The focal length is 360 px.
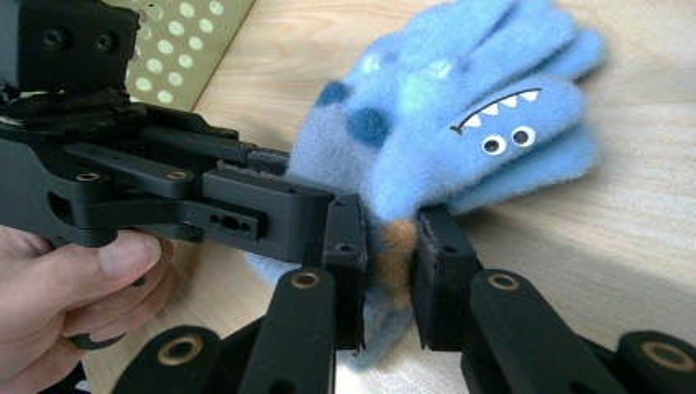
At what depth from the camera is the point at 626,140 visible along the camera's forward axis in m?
0.095

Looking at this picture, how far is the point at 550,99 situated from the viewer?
7.8 centimetres

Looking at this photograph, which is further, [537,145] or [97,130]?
[97,130]

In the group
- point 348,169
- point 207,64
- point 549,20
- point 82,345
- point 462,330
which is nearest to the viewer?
point 462,330

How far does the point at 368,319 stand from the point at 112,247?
0.086 meters

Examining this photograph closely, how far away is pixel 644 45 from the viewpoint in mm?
101

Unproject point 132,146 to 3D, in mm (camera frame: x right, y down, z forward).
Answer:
(-86, -20, 141)

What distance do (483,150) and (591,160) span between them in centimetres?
3.4

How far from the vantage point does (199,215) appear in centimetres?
10.4

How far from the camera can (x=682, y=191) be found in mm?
85

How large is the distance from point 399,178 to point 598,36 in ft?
0.231

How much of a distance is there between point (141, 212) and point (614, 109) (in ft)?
0.448

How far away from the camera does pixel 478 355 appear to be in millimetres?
64

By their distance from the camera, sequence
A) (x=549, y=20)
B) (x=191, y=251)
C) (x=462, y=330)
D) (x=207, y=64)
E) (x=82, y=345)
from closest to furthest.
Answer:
(x=462, y=330) < (x=549, y=20) < (x=82, y=345) < (x=191, y=251) < (x=207, y=64)

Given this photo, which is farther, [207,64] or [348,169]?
[207,64]

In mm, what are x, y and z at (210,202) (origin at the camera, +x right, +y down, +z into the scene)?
(-40, 2, 105)

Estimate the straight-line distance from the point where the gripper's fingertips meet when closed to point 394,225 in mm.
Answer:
26

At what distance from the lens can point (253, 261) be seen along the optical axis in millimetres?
124

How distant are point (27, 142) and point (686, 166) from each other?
0.178m

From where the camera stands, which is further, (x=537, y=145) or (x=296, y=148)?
(x=296, y=148)

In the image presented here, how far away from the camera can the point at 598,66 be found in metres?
0.104

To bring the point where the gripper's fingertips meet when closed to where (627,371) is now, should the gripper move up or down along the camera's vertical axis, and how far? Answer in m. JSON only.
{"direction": "down", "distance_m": 0.018}

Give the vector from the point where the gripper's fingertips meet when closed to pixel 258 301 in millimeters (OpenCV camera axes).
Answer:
(-48, 40, 45)

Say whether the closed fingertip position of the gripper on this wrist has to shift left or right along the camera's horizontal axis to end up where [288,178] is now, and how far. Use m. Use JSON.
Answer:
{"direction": "left", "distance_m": 0.028}

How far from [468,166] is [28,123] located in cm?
13.9

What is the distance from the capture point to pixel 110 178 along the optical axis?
0.103 meters

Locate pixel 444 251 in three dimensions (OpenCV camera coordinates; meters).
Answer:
(0.019, 0.011, 0.069)
